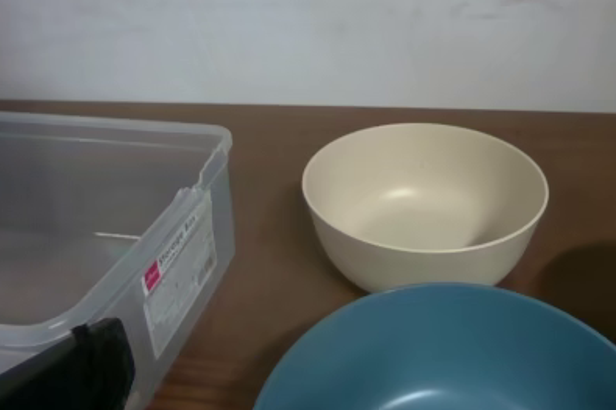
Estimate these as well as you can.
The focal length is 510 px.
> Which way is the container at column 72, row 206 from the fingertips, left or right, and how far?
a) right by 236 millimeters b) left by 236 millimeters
b
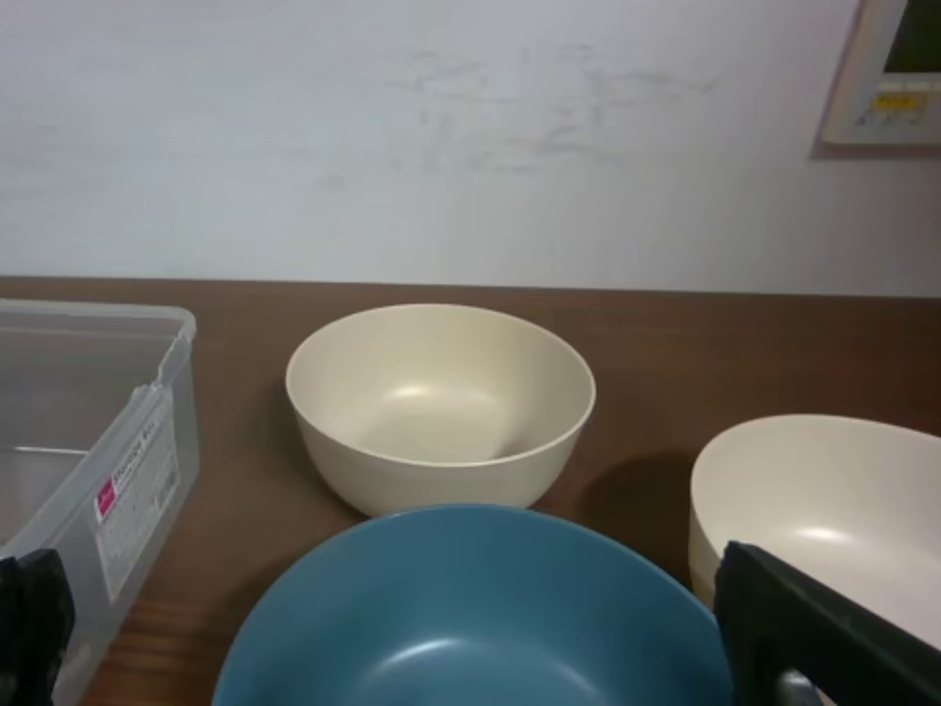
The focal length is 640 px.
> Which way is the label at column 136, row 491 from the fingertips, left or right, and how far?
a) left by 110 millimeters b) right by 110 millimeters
a
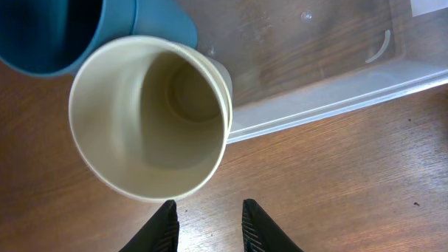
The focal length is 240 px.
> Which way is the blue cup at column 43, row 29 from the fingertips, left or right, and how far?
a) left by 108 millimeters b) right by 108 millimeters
a
